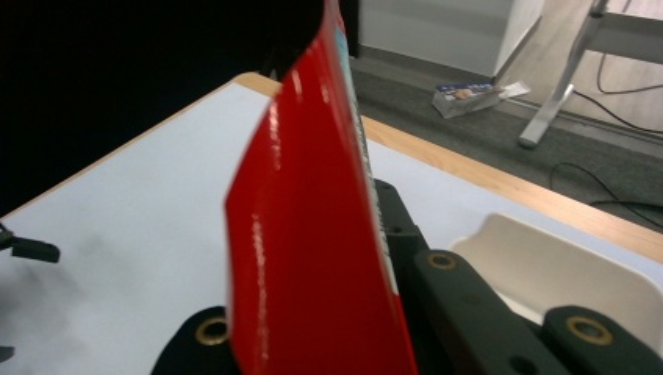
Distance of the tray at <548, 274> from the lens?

About 27.8 centimetres

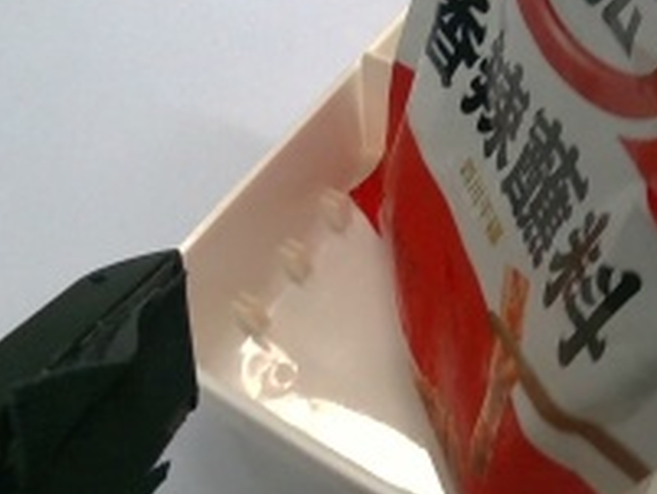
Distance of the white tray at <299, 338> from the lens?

About 25.3 centimetres

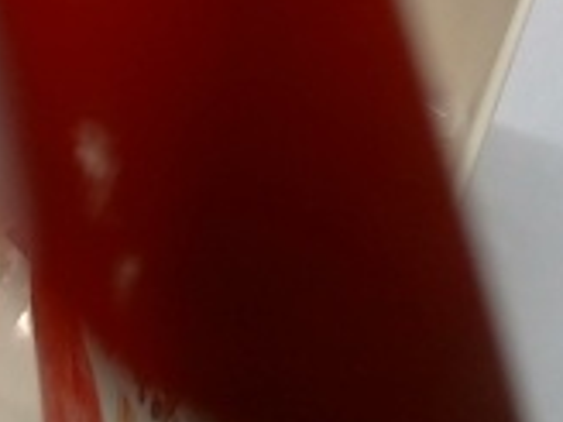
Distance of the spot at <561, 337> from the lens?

About 24.8 centimetres

